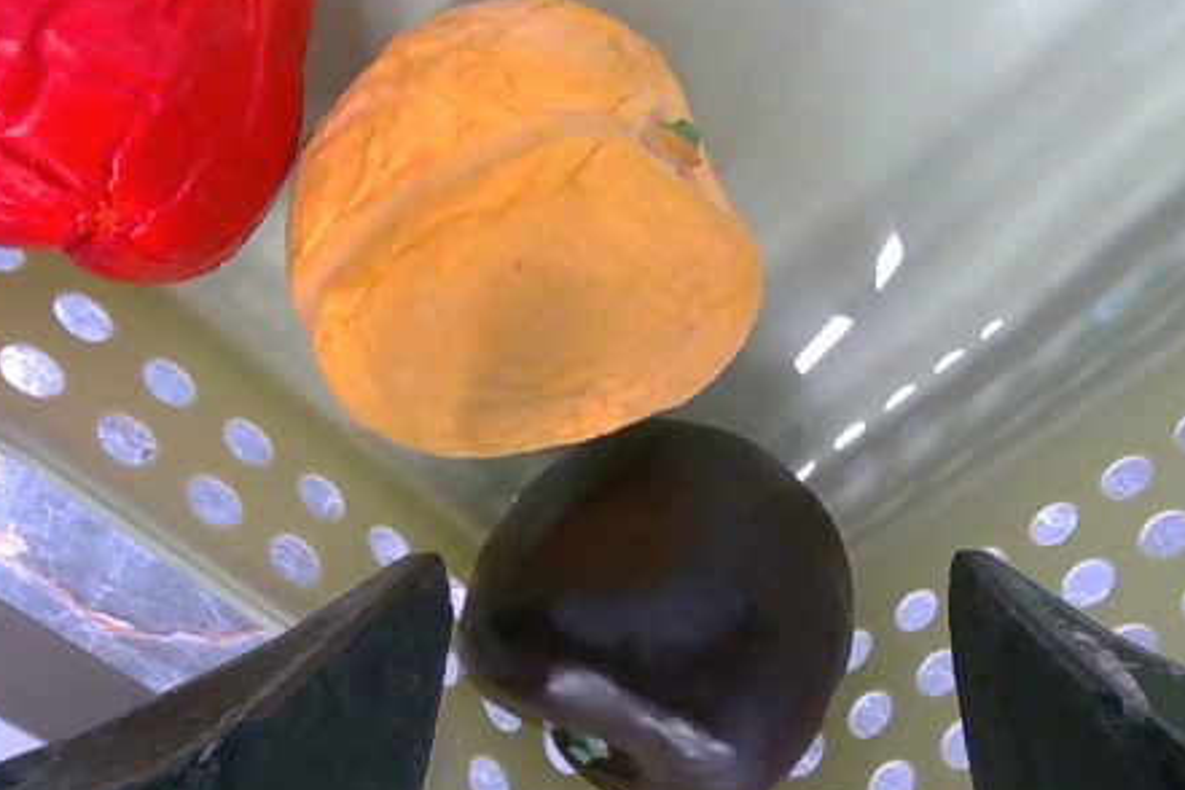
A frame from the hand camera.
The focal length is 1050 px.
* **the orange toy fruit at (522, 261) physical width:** 5.6 cm.
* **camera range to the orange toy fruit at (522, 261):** 12.8 cm.
